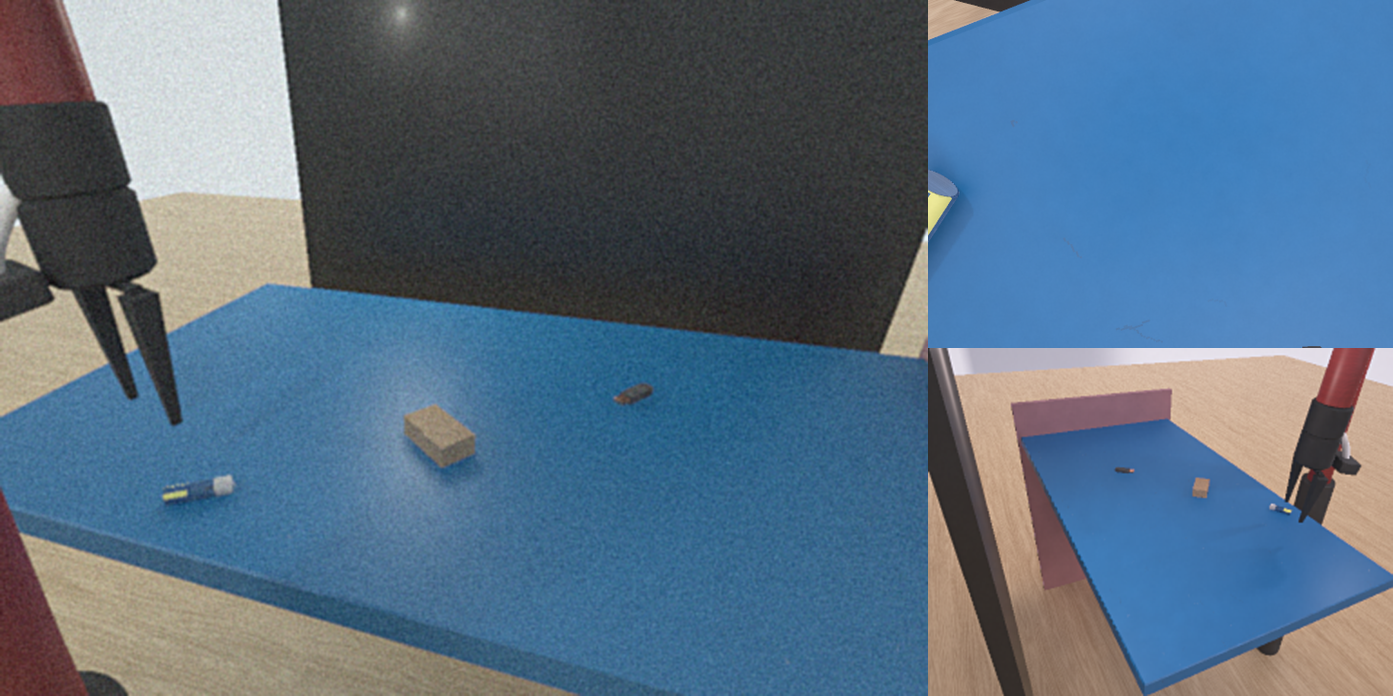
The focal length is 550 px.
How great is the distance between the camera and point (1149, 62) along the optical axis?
0.516 ft

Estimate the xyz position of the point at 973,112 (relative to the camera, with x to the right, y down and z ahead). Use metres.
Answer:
(-0.055, -0.018, 0.164)

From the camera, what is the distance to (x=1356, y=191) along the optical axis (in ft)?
0.53

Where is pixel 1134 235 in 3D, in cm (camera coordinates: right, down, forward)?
(-0.8, 1.8, 16.8)

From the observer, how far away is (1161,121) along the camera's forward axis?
0.16 m

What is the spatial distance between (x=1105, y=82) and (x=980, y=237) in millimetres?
61

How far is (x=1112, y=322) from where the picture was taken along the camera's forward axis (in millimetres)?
174

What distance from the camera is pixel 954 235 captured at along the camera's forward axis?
0.564 feet

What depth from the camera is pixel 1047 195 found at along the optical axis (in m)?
0.17

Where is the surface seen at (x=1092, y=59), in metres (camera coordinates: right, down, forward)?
(-0.020, -0.033, 0.158)

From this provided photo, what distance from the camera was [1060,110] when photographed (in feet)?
0.53

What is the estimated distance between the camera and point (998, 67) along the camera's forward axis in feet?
0.53

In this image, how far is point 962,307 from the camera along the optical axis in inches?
6.95
